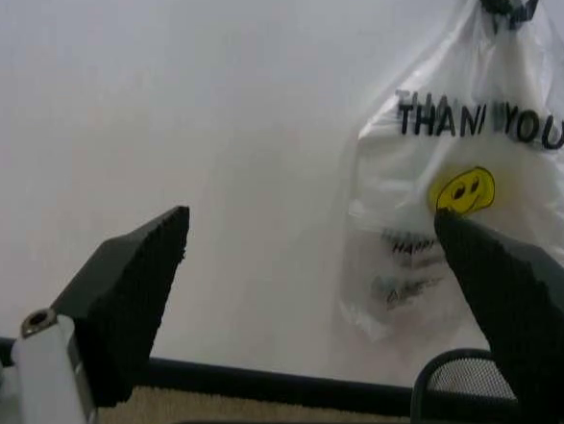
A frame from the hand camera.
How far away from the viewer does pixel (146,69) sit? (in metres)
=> Depth: 0.436 metres.
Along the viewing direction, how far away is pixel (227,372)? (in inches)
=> About 22.6 inches from the camera.
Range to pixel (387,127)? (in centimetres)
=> Looks like 41.8 centimetres.
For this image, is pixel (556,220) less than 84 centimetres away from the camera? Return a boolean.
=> true
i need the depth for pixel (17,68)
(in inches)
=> About 17.4 inches from the camera.
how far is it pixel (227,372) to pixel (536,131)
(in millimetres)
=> About 549 millimetres apart.
